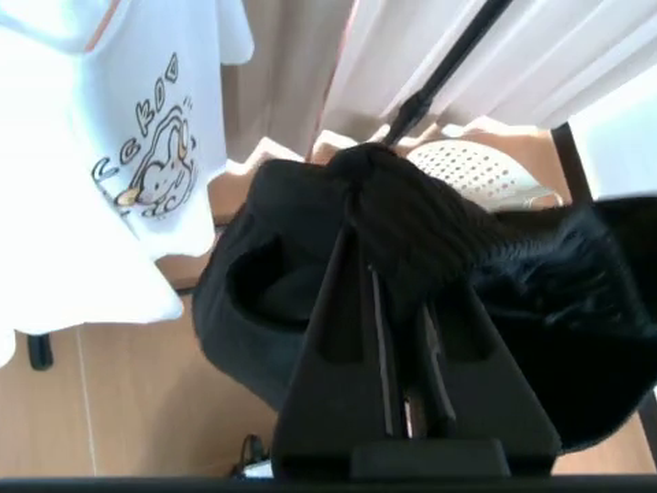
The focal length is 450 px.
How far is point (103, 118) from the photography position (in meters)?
0.416

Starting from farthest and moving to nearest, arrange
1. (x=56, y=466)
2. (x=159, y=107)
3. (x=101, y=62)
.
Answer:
(x=56, y=466) → (x=159, y=107) → (x=101, y=62)

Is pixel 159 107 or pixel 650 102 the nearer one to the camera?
pixel 159 107

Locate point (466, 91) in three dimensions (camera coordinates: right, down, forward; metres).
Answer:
(0.382, -0.428, 1.213)

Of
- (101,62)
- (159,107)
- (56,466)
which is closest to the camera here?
(101,62)

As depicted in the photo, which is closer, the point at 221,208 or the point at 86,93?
the point at 86,93

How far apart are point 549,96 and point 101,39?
4.392ft

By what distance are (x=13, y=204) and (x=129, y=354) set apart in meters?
0.896

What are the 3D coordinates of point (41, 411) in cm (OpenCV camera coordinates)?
(-68.0, 39.4, 110.7)

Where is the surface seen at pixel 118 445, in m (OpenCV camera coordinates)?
(-0.507, 0.485, 1.118)

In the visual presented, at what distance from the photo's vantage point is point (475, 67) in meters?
1.082

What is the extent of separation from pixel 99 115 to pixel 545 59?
42.76 inches

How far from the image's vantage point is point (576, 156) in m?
1.525

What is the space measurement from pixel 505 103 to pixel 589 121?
0.360 metres

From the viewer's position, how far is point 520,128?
157.5 cm

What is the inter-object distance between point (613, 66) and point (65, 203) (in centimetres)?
137.2

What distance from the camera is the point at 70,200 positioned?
43.0 centimetres

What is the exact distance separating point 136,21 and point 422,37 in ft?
2.223

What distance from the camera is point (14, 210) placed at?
37.8cm

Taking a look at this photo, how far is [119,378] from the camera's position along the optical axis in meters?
1.158

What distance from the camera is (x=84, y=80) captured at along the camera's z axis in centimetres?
36.5

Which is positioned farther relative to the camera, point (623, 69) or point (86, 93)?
point (623, 69)

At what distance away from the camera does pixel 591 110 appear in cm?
144.2
